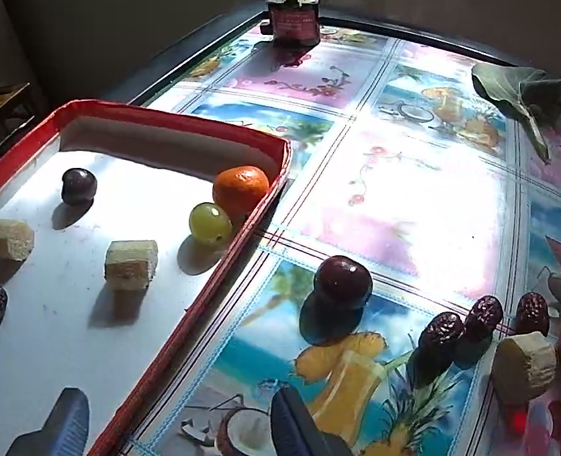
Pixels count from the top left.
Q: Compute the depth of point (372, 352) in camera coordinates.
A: 7.7 inches.
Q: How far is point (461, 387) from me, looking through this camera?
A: Close to 7.1 inches.
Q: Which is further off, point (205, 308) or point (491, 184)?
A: My answer is point (491, 184).
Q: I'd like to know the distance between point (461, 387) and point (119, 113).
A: Best guess: 11.9 inches.
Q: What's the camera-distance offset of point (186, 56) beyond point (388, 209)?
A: 6.9 inches, approximately.
